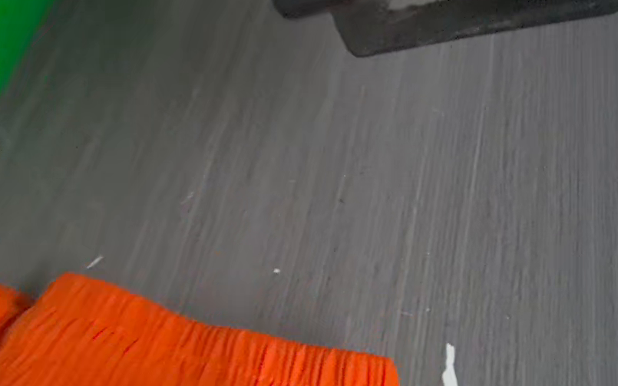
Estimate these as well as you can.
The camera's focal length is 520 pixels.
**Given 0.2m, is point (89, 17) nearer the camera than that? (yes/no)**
no

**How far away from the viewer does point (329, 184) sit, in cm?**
26.3cm

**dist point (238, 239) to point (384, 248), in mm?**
71mm

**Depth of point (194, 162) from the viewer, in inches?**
9.9in

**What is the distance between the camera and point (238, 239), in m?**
0.237m

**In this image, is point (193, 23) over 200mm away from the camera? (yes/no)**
yes

